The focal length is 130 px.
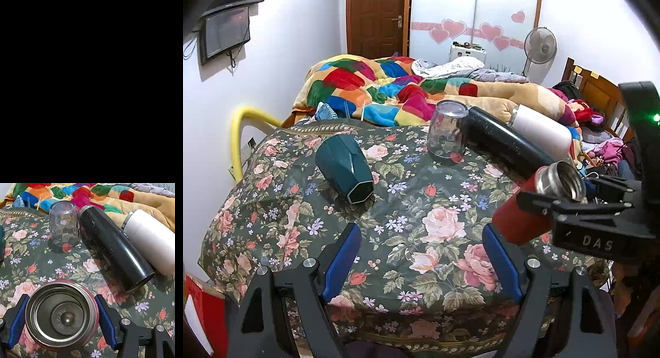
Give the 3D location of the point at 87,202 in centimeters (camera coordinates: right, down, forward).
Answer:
(1.2, -31.9, 53.2)

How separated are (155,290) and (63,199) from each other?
2.114 ft

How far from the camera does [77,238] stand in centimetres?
27.3

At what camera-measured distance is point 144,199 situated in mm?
537

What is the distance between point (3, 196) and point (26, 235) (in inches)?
57.74

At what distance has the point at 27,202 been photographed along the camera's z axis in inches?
19.95

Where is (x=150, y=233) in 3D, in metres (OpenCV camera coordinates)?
(0.122, -0.066, 0.208)

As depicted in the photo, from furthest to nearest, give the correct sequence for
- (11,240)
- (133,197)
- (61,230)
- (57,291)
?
(133,197) → (11,240) → (61,230) → (57,291)

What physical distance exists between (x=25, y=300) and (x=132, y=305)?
0.591 ft

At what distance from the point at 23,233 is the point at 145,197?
2.017ft

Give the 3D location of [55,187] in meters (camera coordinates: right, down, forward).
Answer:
(-0.168, -0.508, 0.627)

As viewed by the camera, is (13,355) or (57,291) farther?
(13,355)

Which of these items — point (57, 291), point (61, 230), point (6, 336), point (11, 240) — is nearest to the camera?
point (6, 336)

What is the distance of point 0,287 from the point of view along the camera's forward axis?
211mm

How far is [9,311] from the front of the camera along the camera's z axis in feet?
0.26

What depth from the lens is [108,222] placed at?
231 millimetres

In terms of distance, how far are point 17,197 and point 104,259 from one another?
0.62m

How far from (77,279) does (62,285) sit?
0.13 m

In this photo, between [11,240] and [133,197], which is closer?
[11,240]

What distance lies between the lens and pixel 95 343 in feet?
0.57

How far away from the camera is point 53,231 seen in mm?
245

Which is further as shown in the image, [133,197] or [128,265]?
[133,197]

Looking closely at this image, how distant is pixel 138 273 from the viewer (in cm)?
17.7
